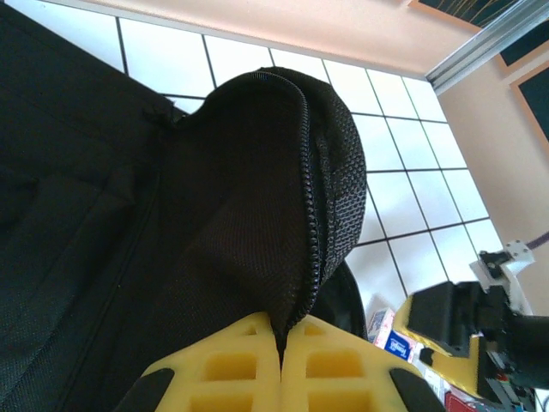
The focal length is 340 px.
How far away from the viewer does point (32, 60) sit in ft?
0.947

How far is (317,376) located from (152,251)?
0.246m

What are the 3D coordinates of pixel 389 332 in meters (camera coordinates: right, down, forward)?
(0.127, 0.136, 0.368)

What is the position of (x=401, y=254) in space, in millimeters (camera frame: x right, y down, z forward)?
(177, 64, 464)

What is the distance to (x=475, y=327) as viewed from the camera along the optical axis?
0.906ft

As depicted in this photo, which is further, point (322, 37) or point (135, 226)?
point (322, 37)

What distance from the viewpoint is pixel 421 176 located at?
1.831ft

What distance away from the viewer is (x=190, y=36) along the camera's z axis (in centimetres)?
41.5

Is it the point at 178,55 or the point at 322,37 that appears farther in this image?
the point at 322,37

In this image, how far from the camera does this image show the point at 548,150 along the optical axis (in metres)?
0.602

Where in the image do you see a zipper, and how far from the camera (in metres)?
[310, 215], 0.084 metres

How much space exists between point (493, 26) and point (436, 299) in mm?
600

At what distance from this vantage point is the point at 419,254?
48.3 cm

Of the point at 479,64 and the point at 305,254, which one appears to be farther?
the point at 479,64

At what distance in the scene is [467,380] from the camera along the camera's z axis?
0.321 m

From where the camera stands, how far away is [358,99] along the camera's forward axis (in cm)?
54.6

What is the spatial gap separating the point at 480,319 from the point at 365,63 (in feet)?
1.554

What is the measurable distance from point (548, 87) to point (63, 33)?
29.39 inches
